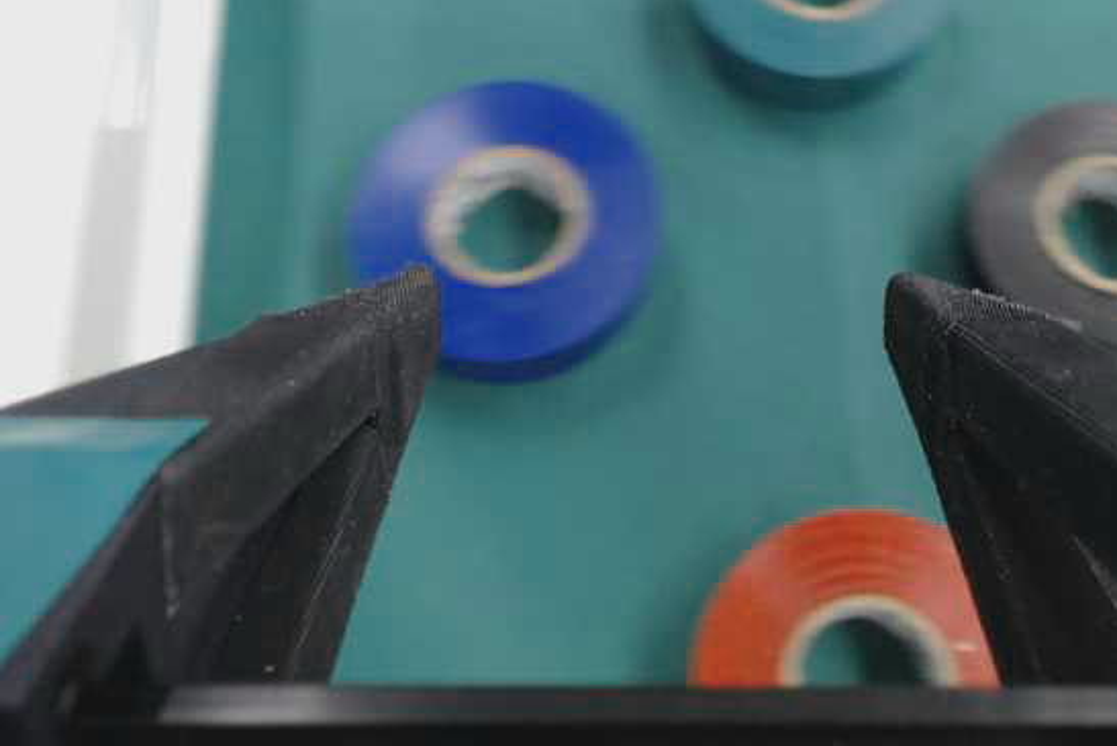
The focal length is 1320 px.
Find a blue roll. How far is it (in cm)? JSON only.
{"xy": [519, 325], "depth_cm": 30.9}
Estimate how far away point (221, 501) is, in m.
0.102
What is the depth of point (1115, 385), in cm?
11.7
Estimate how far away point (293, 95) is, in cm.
35.4
